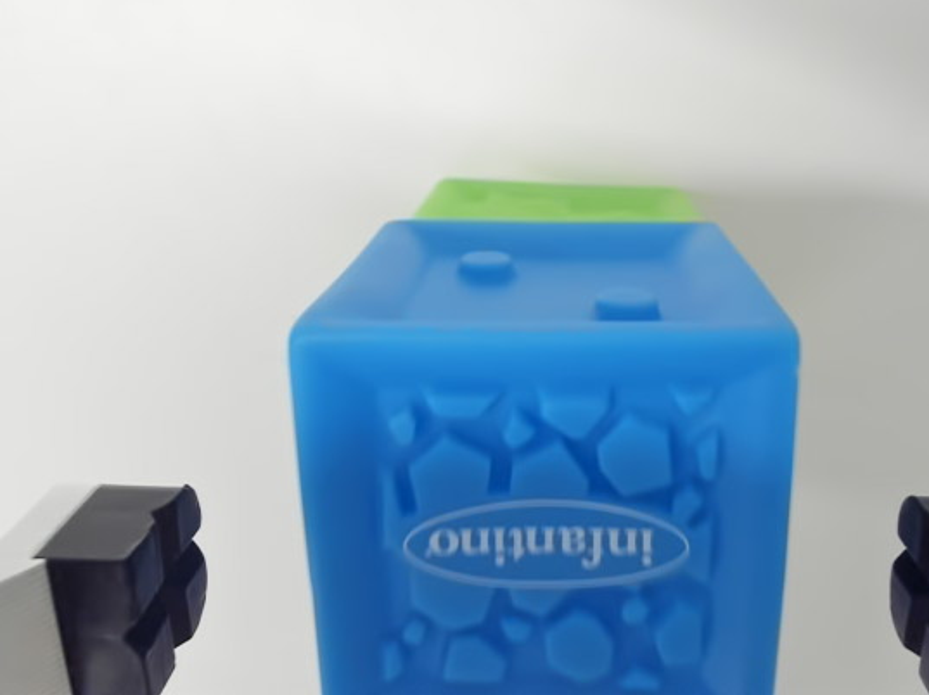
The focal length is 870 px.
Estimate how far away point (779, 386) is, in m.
0.092
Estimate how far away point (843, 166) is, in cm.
18.8
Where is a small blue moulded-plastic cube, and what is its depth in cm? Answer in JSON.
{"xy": [547, 410], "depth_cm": 9.4}
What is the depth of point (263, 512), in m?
0.214
